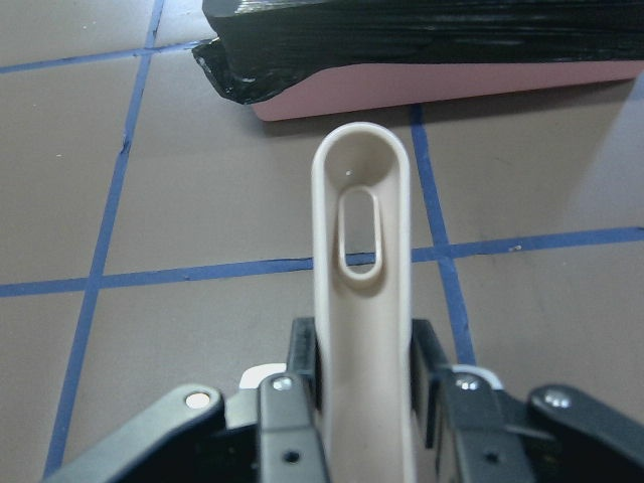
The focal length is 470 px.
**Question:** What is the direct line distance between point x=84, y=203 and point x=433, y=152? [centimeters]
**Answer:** approx. 26.6 cm

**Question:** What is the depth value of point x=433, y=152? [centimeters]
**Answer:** approx. 34.2 cm

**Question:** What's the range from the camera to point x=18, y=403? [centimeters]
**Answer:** approx. 28.8 cm

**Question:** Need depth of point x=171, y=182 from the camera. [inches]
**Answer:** approx. 14.1 in

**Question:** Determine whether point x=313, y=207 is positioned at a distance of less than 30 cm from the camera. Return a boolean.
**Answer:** true

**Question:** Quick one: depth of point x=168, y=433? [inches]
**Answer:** approx. 3.6 in

